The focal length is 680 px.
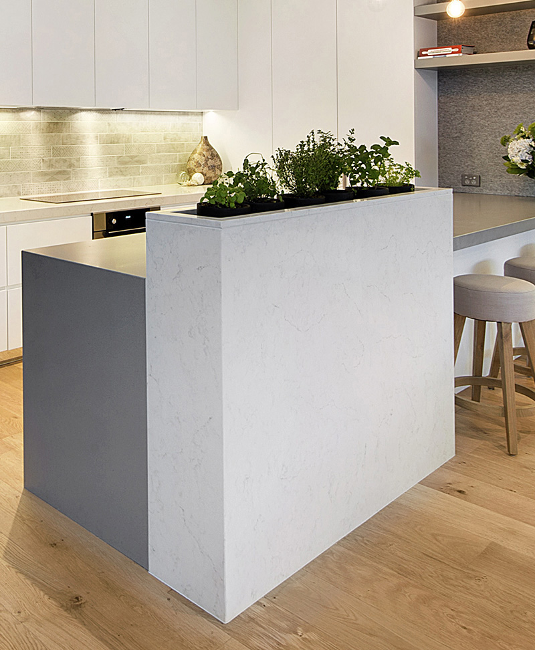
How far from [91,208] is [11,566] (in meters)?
2.62

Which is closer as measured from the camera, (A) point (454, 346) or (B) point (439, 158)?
(A) point (454, 346)

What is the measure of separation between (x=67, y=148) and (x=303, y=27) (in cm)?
185

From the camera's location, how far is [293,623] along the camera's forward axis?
1791 millimetres

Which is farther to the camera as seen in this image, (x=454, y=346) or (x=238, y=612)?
(x=454, y=346)

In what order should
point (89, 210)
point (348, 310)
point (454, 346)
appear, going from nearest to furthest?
1. point (348, 310)
2. point (454, 346)
3. point (89, 210)

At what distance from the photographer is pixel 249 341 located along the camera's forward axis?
1741mm

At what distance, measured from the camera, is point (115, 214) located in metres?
4.36

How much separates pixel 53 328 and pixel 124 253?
35 centimetres

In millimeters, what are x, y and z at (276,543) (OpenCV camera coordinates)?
(26, 617, 1929)

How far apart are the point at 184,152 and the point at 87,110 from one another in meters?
0.95

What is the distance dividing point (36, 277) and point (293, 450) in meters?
1.07

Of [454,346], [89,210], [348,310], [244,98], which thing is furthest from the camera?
[244,98]

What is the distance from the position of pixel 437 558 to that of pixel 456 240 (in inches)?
47.7

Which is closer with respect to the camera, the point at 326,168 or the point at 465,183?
the point at 326,168

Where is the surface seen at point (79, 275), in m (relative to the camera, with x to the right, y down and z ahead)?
(-0.59, -0.15, 2.13)

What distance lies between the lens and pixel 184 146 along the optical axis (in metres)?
5.55

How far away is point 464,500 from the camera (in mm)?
2416

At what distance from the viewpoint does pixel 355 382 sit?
84.9 inches

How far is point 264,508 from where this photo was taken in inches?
73.5

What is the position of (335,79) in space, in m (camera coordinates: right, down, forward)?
(0.46, -1.67, 4.64)

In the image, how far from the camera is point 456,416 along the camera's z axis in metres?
3.18

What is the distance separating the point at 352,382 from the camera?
2145 mm
